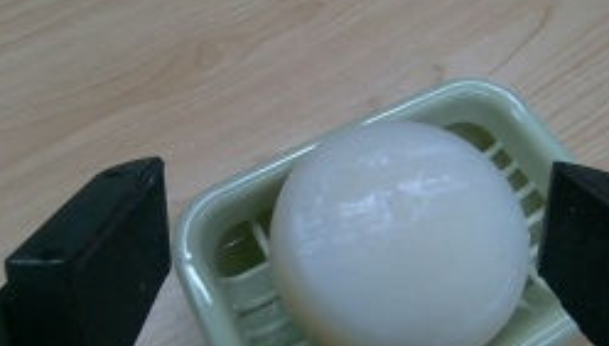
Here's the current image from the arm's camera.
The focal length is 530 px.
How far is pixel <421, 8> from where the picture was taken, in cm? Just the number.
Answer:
23.9
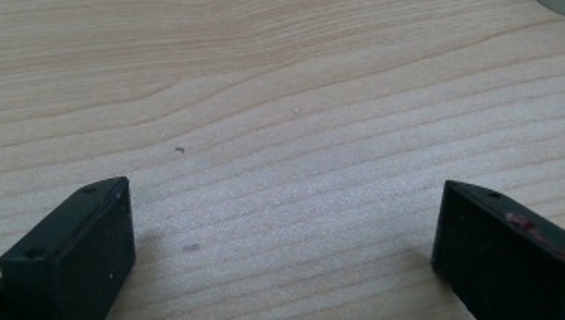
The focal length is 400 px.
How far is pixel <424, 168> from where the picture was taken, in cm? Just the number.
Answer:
12.0
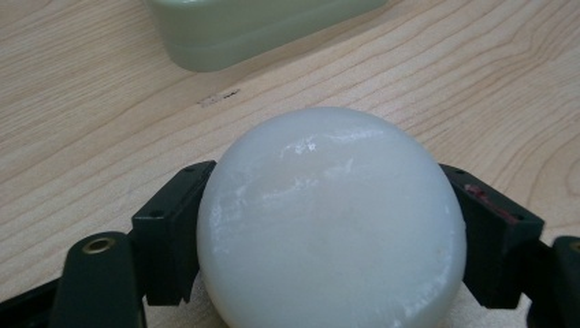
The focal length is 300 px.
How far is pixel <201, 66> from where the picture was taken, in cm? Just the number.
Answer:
13.1
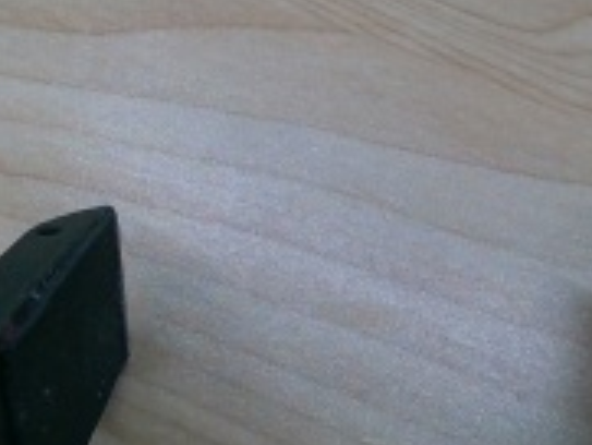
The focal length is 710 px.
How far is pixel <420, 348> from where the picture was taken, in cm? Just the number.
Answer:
10.3
